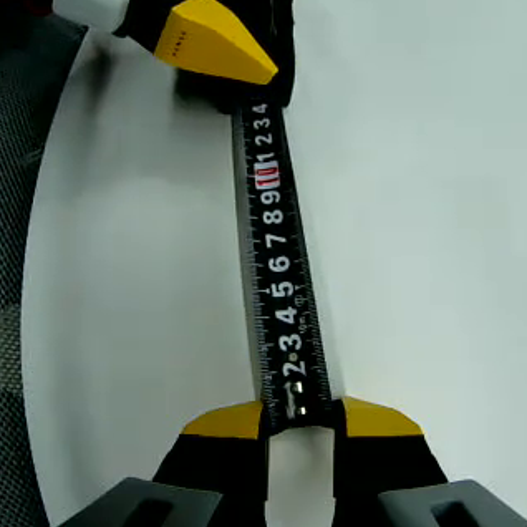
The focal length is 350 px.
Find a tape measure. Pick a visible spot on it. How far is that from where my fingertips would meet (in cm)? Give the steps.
Where the fingertips would meet: at (313, 387), depth ≈ 12.5 cm
Tape measure: at (277, 277), depth ≈ 12.4 cm
Ahead = object depth - fingertip depth = 12.4 - 12.5 = -0.1 cm
Right of the fingertips ≈ -1.3 cm
Down from the fingertips ≈ -4.4 cm
Straight-line distance = √(ahead² + right² + down²) = √((-0.1)² + (-1.3)² + (-4.4)²) = 4.6 cm
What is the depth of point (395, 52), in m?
0.194
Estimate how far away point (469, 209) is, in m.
0.156
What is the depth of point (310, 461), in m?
0.117
